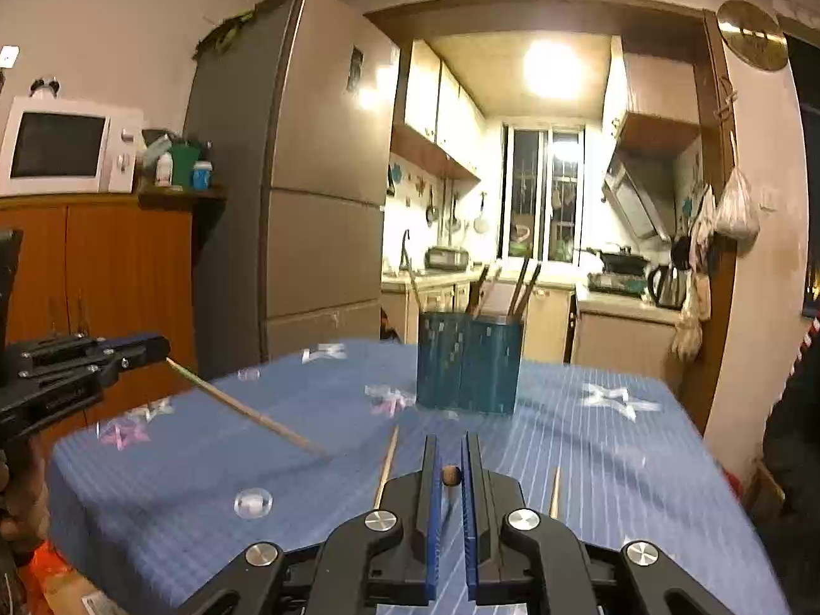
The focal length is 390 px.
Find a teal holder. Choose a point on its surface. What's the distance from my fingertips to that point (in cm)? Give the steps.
Where the fingertips would meet: pixel (451, 449), depth ≈ 12.9 cm
Teal holder: pixel (469, 364), depth ≈ 53.1 cm
Ahead = object depth - fingertip depth = 53.1 - 12.9 = 40.2 cm
Right of the fingertips ≈ 2.8 cm
Down from the fingertips ≈ -0.6 cm
Distance = √(ahead² + right² + down²) = √(40.2² + 2.8² + (-0.6)²) = 40.3 cm
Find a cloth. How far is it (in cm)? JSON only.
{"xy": [167, 481], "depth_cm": 29.9}
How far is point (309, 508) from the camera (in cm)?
30.8
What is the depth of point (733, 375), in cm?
116.7
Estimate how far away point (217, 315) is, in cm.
104.0
